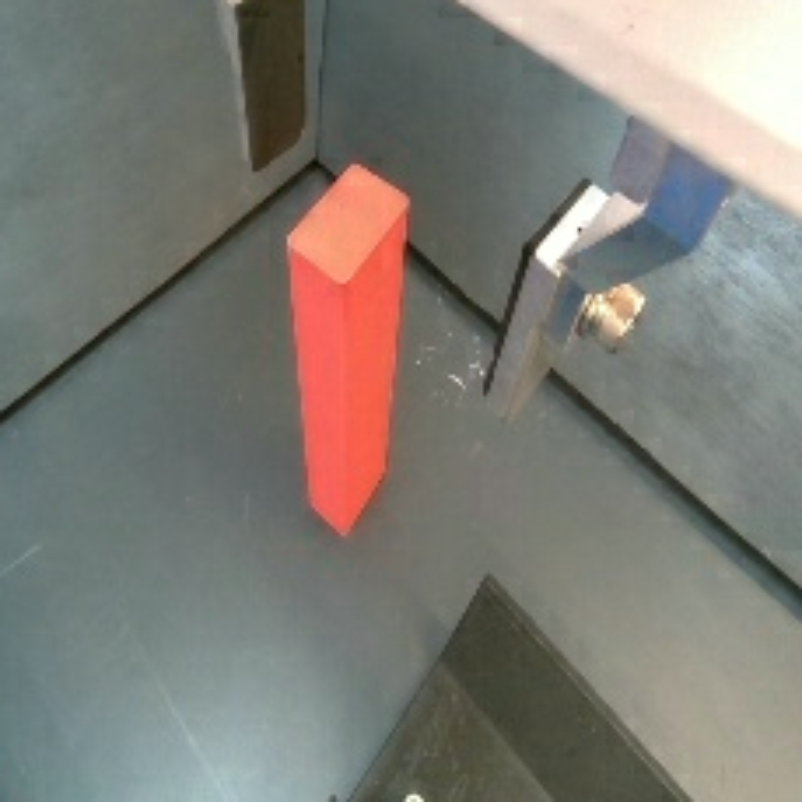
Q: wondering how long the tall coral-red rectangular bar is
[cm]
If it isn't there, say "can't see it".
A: about 15.0 cm
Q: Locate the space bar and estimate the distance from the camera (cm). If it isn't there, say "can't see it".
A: can't see it
